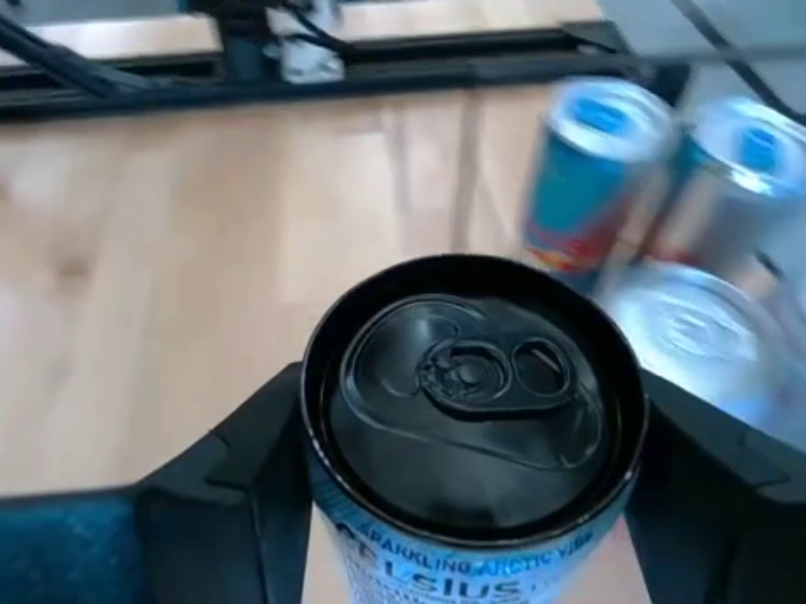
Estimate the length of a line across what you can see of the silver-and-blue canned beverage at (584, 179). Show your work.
Actual span ≈ 4.6 cm
Endpoints: (535, 164), (640, 196)
Span in pixels = √((640 - 535)² + (196 - 164)²) = 110 px
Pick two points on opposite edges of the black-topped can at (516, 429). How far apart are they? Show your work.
Actual span ≈ 5.1 cm
Endpoints: (306, 429), (645, 429)
Span in pixels = 645 - 306 = 339 px
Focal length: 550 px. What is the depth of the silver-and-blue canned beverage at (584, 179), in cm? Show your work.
Distance from the camera = focal length · actual span / span in pixels = 550 · 4.6 / 110 = 23.0 cm
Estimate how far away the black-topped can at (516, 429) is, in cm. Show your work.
Distance from the camera = focal length · actual span / span in pixels = 550 · 5.1 / 339 = 8.3 cm
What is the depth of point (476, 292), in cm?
10.0
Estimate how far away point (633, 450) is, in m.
0.080
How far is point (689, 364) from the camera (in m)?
0.173
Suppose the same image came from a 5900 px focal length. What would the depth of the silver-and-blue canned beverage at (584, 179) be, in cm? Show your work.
Distance from the camera = focal length · actual span / span in pixels = 5900 · 4.6 / 110 = 246.7 cm
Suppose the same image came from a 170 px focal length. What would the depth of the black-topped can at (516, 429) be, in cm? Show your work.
Distance from the camera = focal length · actual span / span in pixels = 170 · 5.1 / 339 = 2.6 cm
